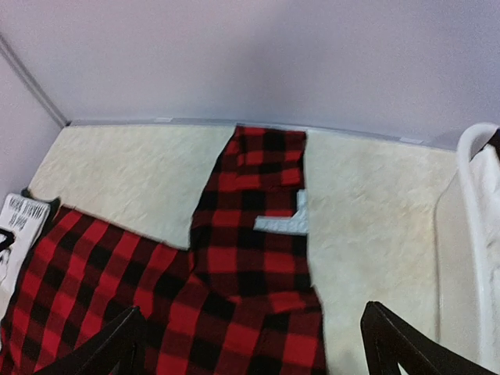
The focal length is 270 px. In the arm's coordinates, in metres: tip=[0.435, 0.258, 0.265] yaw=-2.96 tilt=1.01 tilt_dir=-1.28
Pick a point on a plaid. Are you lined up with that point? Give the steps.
Plaid: pixel (230, 306)
Going straight down, the gripper lands at: (287, 333)
Gap right in the picture ≈ -0.073 m
Gap up in the picture ≈ 0.039 m
Picture right, in the arm's axes = (cos(yaw), sin(yaw)) = (cos(-2.96), sin(-2.96)) = (-0.984, -0.181)
Picture up, in the arm's axes = (-sin(yaw), cos(yaw)) = (0.181, -0.984)
Move = gap right × picture right + gap up × picture up = -0.073 × (-0.984, -0.181) + 0.039 × (0.181, -0.984) = (0.079, -0.025) m
New position = tip + move = (0.435, 0.258) + (0.079, -0.025) = (0.514, 0.233) m
Distance to move = √(0.079² + (-0.025)²) = 0.083 m
Lined up (within 0.02 m)? 0.083 ≥ 0.02, so no
